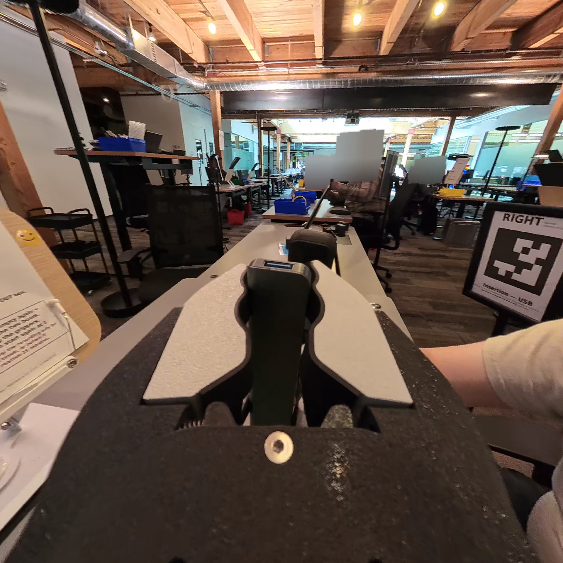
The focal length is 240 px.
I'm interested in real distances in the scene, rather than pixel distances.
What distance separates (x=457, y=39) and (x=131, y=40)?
532.6 centimetres

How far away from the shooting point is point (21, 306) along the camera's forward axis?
29.9 cm

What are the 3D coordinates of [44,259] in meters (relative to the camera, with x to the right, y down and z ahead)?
(-0.336, -0.031, 0.334)

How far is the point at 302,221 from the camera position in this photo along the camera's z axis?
2.023m

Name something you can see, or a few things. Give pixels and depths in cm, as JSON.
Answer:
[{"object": "grey table", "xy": [274, 241], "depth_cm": 151.2}, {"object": "dark grey USB hub", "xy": [274, 335], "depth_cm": 11.8}]

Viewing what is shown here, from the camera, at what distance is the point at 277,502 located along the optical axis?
0.138 feet

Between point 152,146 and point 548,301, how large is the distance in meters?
3.100

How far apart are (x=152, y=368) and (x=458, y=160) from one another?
5.521 meters

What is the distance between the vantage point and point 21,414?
35.6 cm

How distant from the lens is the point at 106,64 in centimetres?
424.2

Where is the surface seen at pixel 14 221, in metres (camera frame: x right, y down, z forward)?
(-0.356, -0.080, 0.315)

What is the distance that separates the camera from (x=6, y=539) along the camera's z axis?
0.266 m

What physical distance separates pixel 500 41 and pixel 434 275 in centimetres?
503.9

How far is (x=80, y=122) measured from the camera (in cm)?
441.3

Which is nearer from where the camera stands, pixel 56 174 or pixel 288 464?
pixel 288 464

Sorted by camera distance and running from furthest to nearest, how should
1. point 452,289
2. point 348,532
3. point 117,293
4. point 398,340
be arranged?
point 452,289 → point 117,293 → point 398,340 → point 348,532

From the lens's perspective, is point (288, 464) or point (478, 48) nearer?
point (288, 464)

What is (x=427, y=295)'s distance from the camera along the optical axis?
92.01 inches
